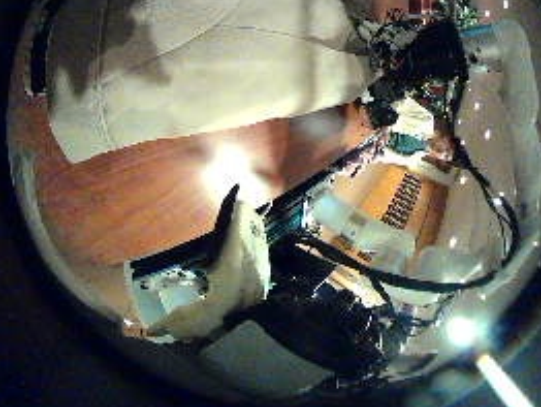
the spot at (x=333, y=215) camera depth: 43.5 cm.
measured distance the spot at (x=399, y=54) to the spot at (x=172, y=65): 27.6 cm.
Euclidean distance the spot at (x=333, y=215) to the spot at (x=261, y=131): 35.0 cm.
